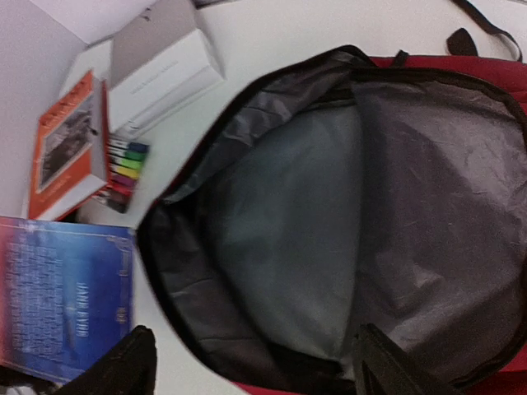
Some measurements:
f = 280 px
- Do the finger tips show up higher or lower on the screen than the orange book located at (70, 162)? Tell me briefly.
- The finger tips are lower in the picture.
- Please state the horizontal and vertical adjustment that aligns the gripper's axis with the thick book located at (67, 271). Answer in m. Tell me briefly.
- Shift 0.165 m left and 0.059 m down.
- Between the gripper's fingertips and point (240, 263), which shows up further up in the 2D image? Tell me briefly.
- Point (240, 263) is further up in the 2D image.
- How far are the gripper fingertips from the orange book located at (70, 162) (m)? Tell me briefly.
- About 0.399 m from the orange book located at (70, 162).
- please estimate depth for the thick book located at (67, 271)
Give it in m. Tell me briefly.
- Estimated at 0.201 m.
